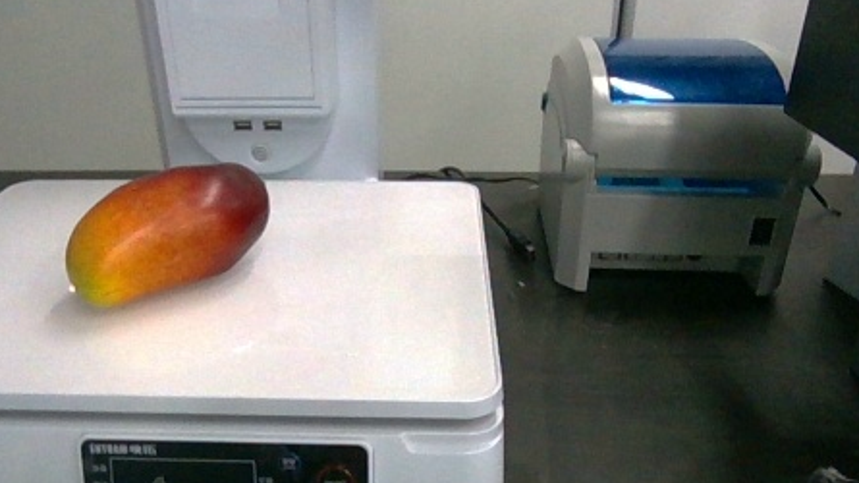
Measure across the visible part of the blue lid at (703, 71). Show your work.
Real size ≈ 12.0 cm
Opposite edges: (607, 71), (776, 71)
Size in pixels = 776 - 607 = 169 px
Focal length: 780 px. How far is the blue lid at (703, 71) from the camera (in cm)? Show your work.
Depth = focal length × real size / size in pixels = 780 × 12.0 / 169 = 55.4 cm
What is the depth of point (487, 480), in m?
0.36
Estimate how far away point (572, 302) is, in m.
0.60
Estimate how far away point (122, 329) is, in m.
0.39
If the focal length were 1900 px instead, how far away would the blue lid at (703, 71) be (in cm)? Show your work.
Depth = focal length × real size / size in pixels = 1900 × 12.0 / 169 = 134.9 cm
